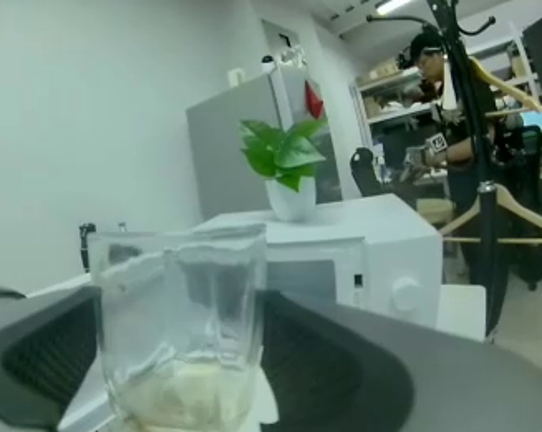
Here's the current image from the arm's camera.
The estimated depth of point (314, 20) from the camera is 2.7 m.
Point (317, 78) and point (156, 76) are 1.4 m apart.
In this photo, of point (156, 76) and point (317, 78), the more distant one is point (317, 78).
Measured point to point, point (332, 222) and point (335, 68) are 3.1 m apart.
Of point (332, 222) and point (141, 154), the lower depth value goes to point (332, 222).
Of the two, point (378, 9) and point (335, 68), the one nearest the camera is point (378, 9).
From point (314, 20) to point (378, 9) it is 0.9 m.
